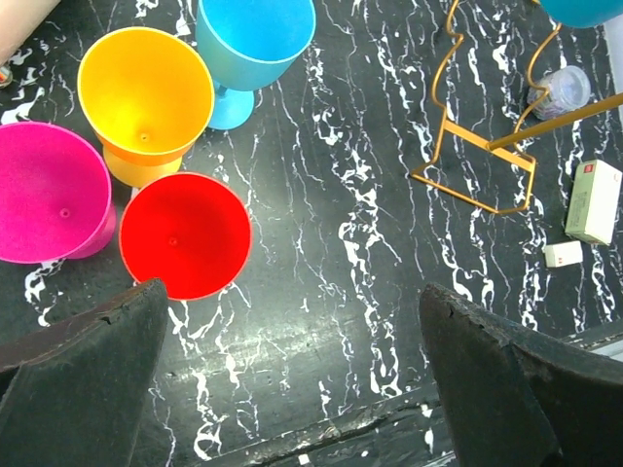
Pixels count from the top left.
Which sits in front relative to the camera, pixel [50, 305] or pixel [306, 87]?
The closer one is pixel [50, 305].
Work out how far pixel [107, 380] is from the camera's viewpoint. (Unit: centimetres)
Around 10.0 cm.
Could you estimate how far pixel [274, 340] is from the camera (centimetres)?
Somewhere near 45.4 cm.
